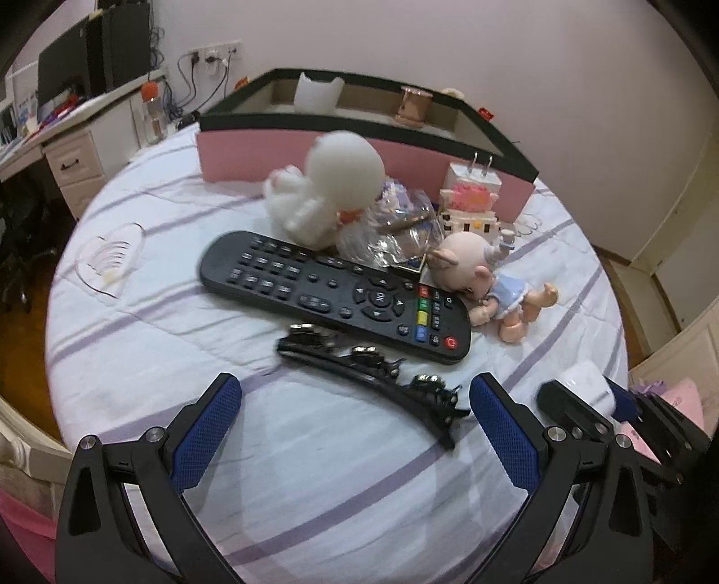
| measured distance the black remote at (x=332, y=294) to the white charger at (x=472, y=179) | 12.3 centimetres |
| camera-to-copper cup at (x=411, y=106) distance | 29.7 centimetres |
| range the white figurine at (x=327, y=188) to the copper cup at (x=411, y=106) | 26.8 centimetres |
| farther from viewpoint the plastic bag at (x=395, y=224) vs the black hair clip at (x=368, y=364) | the plastic bag |
